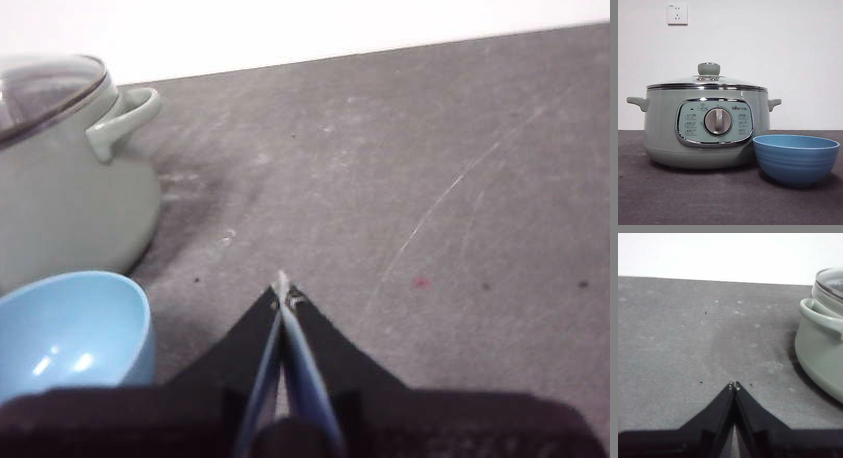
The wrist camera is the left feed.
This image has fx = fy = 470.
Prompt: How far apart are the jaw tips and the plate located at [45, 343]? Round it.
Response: 9 in from the fingertips.

